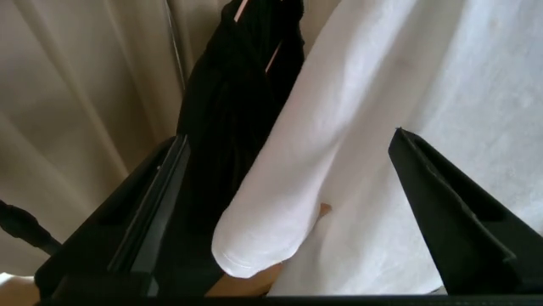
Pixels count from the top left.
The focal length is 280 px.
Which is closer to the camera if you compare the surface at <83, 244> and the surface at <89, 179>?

the surface at <83, 244>

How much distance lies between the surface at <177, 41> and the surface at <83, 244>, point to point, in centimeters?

about 50.6cm

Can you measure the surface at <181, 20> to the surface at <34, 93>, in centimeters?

about 31.2cm

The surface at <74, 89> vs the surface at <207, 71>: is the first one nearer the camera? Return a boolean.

false

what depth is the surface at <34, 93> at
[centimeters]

about 51.2cm

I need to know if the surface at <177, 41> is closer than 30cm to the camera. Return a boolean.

false

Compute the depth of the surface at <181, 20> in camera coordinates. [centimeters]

about 50.0cm

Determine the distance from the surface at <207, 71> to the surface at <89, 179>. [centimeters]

about 65.7cm

